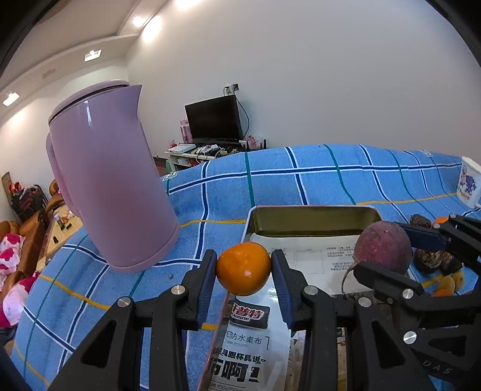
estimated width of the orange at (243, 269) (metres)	0.034
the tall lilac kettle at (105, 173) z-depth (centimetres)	15.0
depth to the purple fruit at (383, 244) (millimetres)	95
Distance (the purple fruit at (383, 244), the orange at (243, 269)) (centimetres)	9.5
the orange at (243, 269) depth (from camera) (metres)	0.102
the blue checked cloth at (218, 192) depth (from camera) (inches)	11.5
